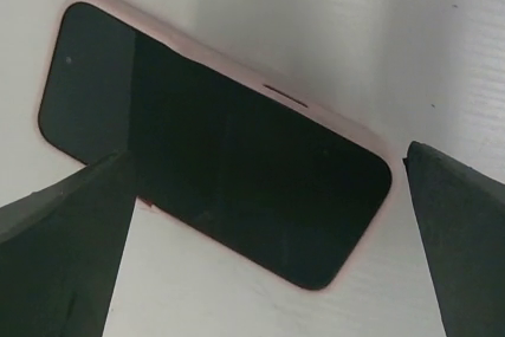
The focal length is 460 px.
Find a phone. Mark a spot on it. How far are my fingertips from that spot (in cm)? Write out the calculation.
Where the fingertips would meet: at (271, 155), depth ≈ 14.9 cm
Phone: at (270, 174), depth ≈ 17.9 cm
Forward = object depth − fingertip depth = 17.9 − 14.9 = 3.0 cm
Right of the fingertips ≈ -0.1 cm
Down from the fingertips ≈ 1.1 cm
Distance = √(forward² + right² + down²) = √(3.0² + (-0.1)² + 1.1²) = 3.2 cm
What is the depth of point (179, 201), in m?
0.193
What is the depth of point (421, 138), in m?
0.169
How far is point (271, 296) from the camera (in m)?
0.206
